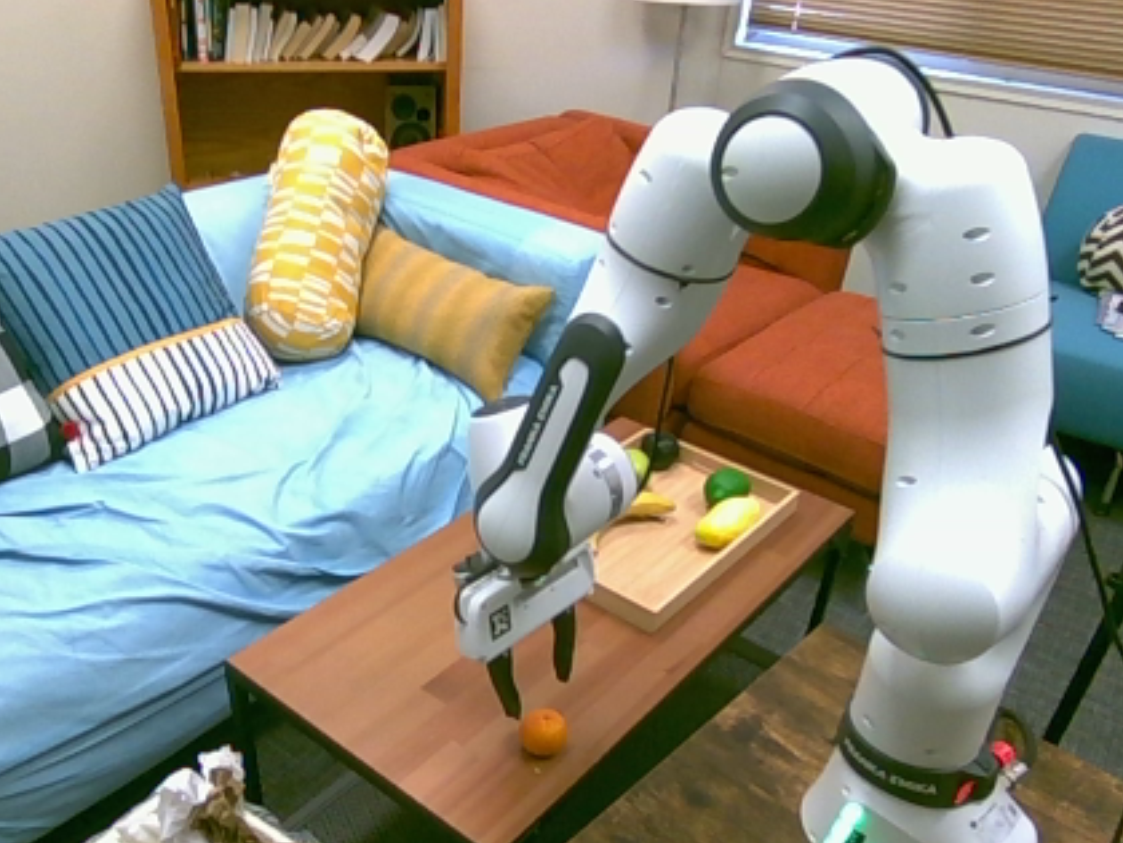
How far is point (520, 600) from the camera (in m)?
1.127
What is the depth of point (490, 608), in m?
1.091
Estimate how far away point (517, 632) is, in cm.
112.9
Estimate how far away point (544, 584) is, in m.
1.151
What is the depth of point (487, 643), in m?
1.098
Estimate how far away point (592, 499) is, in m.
0.980
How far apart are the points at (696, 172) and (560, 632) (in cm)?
56.4
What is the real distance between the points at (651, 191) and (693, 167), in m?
0.038
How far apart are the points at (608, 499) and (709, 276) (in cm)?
23.5
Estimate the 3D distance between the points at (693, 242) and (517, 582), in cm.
42.0
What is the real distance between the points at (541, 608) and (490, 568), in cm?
8.9
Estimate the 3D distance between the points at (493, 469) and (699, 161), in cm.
37.0
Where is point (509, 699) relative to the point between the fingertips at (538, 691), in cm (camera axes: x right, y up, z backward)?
-3.6, -0.3, 4.0
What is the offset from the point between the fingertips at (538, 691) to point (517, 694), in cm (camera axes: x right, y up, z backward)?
-2.8, 0.4, 4.7
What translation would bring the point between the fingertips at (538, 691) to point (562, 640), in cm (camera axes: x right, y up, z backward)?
2.7, 5.8, 0.1
